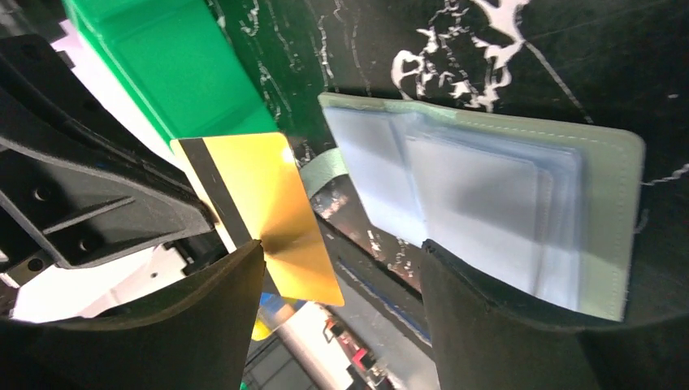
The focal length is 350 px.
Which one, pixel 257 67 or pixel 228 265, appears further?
pixel 257 67

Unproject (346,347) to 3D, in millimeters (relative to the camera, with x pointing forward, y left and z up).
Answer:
(901, -4, -381)

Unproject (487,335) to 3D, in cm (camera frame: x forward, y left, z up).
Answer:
(7.5, -3.1, -2.9)

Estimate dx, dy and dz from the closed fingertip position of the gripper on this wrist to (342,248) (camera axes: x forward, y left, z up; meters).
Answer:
(0.266, -0.005, -0.041)

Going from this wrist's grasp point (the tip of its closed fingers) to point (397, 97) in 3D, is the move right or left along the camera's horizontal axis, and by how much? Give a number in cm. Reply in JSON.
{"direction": "right", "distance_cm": 3.2}

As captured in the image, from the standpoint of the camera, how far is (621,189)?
10.2 centimetres

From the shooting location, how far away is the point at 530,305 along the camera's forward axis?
0.077 meters

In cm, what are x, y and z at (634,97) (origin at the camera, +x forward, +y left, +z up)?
(9.0, -7.5, 2.6)

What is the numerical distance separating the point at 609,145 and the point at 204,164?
5.27 inches

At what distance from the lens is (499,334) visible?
70 millimetres

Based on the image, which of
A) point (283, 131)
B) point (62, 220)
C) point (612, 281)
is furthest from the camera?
point (283, 131)

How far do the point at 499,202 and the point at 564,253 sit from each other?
1.17 inches

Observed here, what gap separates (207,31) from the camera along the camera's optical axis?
26.7 centimetres

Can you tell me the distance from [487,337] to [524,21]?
8.7cm

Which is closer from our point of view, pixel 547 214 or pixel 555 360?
pixel 555 360

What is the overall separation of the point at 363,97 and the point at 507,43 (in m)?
0.084

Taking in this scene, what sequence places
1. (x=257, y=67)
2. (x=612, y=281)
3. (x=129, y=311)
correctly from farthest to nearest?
(x=257, y=67)
(x=612, y=281)
(x=129, y=311)

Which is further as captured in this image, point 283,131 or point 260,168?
point 283,131

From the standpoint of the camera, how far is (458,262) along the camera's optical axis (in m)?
0.113

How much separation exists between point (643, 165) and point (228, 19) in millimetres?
258

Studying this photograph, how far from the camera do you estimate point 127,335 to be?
54 mm

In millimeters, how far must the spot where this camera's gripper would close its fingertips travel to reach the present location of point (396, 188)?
66

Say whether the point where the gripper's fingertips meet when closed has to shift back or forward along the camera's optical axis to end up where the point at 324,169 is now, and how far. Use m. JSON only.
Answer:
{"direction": "forward", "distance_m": 0.098}

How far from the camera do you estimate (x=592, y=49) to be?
3.58 inches

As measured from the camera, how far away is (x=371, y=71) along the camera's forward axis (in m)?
0.166

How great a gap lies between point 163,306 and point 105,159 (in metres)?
0.103

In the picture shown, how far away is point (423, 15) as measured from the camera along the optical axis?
125mm
